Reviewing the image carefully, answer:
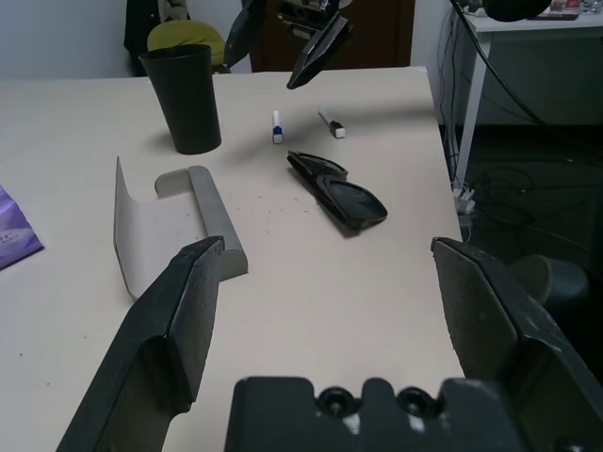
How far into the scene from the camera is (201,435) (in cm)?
18.3

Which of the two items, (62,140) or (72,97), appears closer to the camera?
(62,140)

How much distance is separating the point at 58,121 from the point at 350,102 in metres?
0.498

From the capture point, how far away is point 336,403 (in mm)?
62

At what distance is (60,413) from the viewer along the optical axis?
19.9cm

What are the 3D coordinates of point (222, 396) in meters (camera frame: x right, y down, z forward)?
(-0.043, 0.092, 0.199)

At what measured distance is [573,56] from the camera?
181.2 centimetres

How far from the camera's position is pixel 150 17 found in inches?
75.87

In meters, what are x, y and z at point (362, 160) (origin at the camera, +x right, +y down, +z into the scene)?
(0.067, -0.074, 0.414)

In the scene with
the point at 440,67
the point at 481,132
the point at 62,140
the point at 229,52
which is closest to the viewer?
the point at 229,52

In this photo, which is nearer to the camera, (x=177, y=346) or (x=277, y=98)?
(x=177, y=346)

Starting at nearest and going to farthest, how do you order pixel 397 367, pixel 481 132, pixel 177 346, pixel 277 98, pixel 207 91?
pixel 177 346 → pixel 397 367 → pixel 207 91 → pixel 277 98 → pixel 481 132

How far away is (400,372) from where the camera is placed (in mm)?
201

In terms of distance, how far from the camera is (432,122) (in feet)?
1.585

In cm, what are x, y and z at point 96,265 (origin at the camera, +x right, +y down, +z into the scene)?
(-16.8, 3.2, 30.2)

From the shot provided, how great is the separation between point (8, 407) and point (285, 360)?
15.6 cm

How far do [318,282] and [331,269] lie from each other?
0.016m

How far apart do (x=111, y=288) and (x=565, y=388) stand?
0.284 metres

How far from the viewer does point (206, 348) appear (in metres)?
0.099

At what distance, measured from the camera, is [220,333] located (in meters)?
0.234

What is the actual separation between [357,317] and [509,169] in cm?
192.0

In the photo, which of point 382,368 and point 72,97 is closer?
point 382,368

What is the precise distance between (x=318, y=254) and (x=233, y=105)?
0.423m
